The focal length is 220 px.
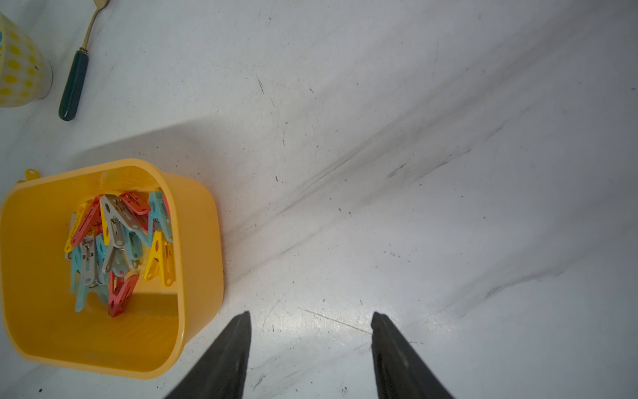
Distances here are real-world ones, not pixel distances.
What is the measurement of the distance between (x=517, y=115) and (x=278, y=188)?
0.625 feet

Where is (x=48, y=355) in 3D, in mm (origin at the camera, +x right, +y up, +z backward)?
(-254, -140, -214)

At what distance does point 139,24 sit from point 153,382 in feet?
1.302

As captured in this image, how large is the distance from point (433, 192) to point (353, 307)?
0.111 m

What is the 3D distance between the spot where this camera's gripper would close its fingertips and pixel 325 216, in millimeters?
110

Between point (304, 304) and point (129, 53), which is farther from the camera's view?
point (129, 53)

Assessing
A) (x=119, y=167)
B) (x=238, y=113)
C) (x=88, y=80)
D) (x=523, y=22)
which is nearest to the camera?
(x=523, y=22)

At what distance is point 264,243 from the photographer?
0.216 metres

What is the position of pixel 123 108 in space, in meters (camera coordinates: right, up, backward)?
(-0.231, 0.103, -0.272)

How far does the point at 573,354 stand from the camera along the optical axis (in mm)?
150

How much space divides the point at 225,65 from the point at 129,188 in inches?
6.67

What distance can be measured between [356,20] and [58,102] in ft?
1.338

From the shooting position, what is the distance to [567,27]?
0.150 meters

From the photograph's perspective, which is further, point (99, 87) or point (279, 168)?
point (99, 87)

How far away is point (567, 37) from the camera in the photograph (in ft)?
0.491

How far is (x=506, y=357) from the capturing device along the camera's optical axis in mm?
161

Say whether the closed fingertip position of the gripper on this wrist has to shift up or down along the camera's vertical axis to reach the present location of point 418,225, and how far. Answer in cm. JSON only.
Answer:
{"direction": "up", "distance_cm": 3.2}

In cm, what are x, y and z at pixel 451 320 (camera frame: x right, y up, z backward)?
(10.6, -8.6, -17.1)

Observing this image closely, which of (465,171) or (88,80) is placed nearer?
(465,171)

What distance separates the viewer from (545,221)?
0.154 m

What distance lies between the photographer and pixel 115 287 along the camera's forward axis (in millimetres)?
266

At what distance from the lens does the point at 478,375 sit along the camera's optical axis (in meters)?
0.166

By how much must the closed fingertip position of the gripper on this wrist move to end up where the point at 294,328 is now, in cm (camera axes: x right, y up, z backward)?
(-1.8, -6.1, -11.3)

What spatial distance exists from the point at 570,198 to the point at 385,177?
0.393ft

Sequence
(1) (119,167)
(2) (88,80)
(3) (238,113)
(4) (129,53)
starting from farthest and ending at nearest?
1. (2) (88,80)
2. (4) (129,53)
3. (3) (238,113)
4. (1) (119,167)

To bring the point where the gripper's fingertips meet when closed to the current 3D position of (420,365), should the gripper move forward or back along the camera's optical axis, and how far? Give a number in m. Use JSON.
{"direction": "back", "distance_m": 0.029}

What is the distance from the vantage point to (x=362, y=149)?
0.619 ft
